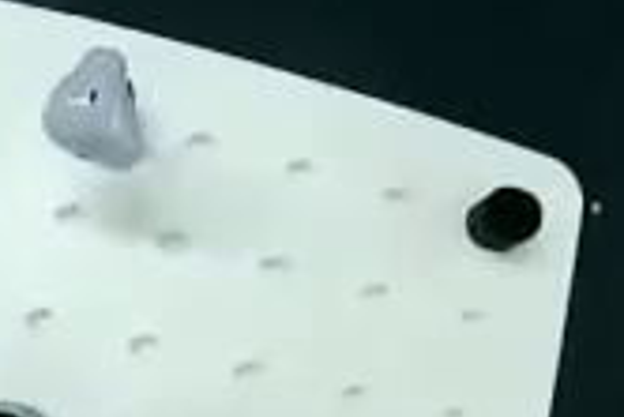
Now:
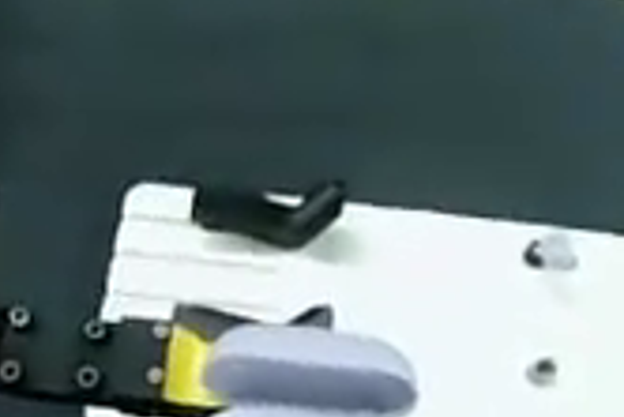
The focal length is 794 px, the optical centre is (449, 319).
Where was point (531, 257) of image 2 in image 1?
[86, 112]
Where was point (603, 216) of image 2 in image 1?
[348, 40]
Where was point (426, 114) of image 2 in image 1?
out of view
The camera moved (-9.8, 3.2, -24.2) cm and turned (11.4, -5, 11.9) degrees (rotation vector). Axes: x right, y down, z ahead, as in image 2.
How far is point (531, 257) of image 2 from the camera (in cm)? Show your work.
Match in image 1: (86, 112)
Lens distortion: too large to triangulate
Depth by eye ≈ 38.2 cm
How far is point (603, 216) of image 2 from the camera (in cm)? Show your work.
Match in image 1: (348, 40)
Lens distortion: too large to triangulate
Depth by eye ≈ 41.7 cm
